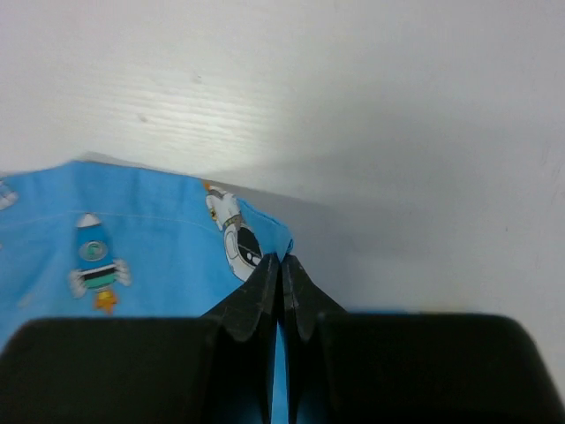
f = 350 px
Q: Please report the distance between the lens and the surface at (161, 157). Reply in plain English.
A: Measured from the camera, the surface at (161, 157) is 194 mm away.
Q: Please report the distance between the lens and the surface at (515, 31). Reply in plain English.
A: Measured from the camera, the surface at (515, 31) is 179 mm away.
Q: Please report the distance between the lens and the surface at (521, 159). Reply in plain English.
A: Measured from the camera, the surface at (521, 159) is 193 mm away.
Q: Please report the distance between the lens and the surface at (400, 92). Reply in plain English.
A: Measured from the camera, the surface at (400, 92) is 186 mm away.
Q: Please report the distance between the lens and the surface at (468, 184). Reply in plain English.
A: Measured from the camera, the surface at (468, 184) is 195 mm away.
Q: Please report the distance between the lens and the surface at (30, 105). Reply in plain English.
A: Measured from the camera, the surface at (30, 105) is 189 mm away.
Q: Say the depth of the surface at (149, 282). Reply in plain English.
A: The z-distance from the camera to the surface at (149, 282) is 199 mm.
